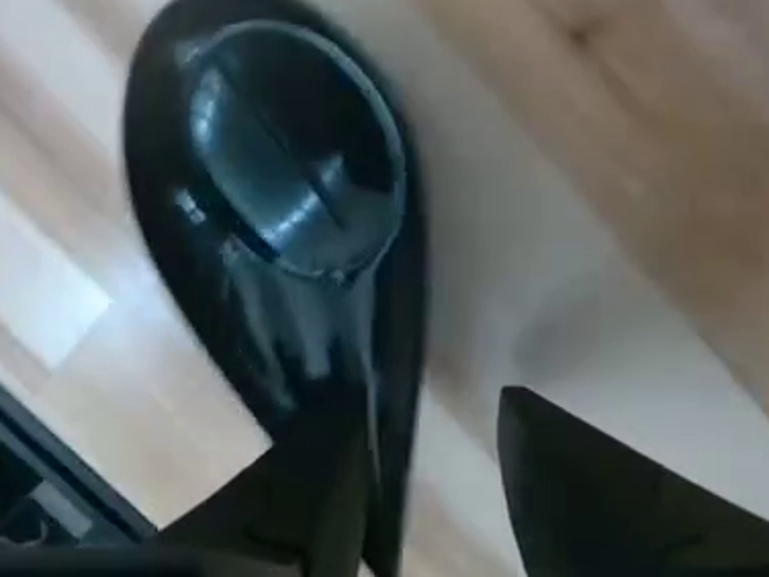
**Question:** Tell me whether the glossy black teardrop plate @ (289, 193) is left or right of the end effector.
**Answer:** left

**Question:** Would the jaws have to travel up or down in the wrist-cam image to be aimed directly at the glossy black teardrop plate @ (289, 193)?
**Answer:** up

